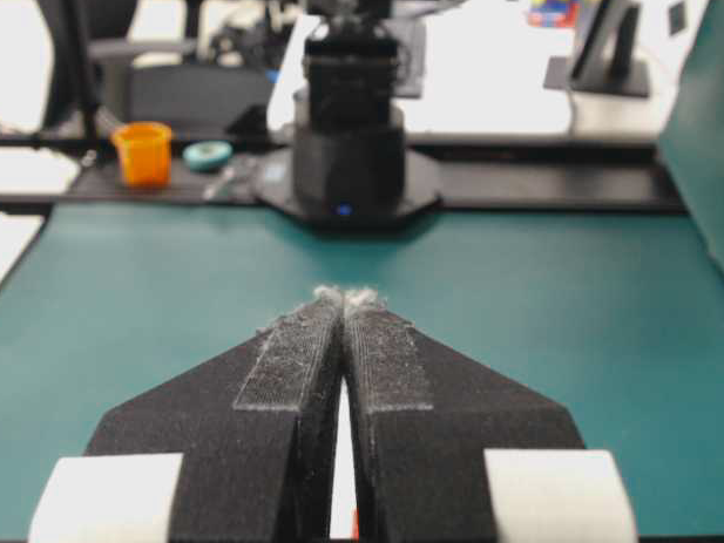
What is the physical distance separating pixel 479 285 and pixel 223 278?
0.24 metres

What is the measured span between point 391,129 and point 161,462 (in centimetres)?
74.4

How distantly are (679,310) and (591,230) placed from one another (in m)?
0.16

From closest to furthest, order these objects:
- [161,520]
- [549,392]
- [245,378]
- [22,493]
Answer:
[161,520] → [245,378] → [22,493] → [549,392]

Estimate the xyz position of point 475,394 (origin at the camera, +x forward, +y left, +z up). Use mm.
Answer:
(91, -14, -15)

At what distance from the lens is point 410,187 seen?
0.88 metres

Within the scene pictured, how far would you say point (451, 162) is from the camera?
3.269ft

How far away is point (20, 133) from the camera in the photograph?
1048 mm

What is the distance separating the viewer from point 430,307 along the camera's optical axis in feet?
2.26

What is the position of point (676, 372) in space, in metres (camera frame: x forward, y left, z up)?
(0.621, -0.256, -0.082)

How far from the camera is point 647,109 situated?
1197 millimetres

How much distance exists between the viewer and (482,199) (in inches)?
34.85

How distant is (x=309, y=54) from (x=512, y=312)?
0.32 m

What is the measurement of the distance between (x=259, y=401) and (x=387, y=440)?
17 mm

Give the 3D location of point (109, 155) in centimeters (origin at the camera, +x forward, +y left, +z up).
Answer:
(97.4, 32.2, 14.9)

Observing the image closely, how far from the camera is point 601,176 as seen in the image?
38.27 inches

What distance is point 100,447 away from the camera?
0.08 meters

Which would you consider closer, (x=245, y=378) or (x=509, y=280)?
(x=245, y=378)

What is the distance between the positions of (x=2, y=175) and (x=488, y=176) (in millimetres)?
598

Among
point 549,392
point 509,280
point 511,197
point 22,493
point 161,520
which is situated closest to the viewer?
point 161,520

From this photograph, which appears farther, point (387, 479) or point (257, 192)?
point (257, 192)

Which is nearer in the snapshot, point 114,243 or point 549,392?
point 549,392

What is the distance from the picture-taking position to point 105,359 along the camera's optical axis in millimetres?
602
